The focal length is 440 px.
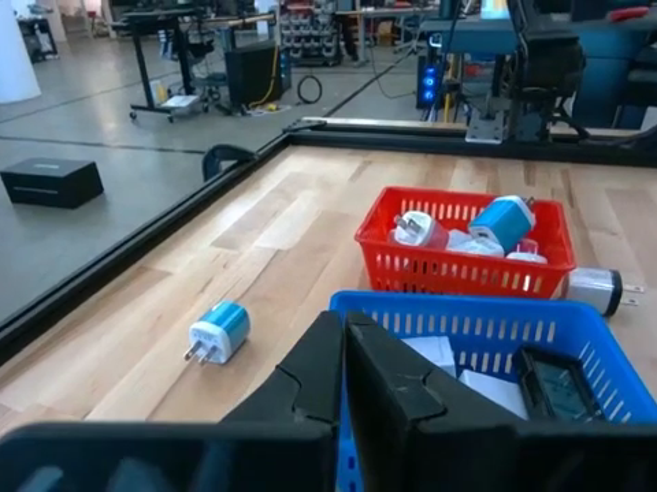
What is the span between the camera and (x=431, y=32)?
1.000m

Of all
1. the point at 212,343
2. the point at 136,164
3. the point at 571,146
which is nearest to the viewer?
the point at 212,343

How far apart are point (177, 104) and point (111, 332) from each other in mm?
4119

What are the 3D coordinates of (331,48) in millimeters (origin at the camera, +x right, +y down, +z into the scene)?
(31, -2249, 5064)

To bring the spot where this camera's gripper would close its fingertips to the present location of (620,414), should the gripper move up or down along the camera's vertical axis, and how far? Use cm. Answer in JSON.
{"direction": "down", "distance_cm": 6.1}

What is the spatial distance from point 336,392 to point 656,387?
0.304 meters

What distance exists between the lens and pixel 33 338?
0.332 metres

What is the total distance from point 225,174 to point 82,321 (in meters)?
0.292

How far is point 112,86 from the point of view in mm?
5067

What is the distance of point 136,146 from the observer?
3.460 m

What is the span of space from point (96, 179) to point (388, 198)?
281.4cm

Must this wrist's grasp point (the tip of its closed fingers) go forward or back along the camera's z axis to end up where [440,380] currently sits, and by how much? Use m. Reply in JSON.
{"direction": "back", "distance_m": 0.040}

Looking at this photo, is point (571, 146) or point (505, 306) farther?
point (571, 146)

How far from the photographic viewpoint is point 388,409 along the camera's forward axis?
0.230ft

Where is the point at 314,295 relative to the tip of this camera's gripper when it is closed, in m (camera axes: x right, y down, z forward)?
(-0.016, 0.022, 0.265)

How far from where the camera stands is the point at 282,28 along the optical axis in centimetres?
497.1

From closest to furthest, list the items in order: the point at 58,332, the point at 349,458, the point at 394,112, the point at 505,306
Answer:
the point at 349,458, the point at 505,306, the point at 58,332, the point at 394,112

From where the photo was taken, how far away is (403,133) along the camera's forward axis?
723 millimetres

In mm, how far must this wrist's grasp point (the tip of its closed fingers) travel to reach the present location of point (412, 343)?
176

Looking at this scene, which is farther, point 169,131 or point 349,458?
point 169,131

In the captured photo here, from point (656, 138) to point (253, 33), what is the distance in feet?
16.591

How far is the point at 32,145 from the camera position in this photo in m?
3.555

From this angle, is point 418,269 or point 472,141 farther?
point 472,141

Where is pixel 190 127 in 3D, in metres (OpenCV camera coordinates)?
(-1.203, -1.032, 3.807)

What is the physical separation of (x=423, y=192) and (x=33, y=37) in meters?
6.352

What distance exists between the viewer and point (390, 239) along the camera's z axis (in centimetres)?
39.0

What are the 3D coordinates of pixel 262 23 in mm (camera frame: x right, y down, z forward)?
(-745, -2476, 4905)
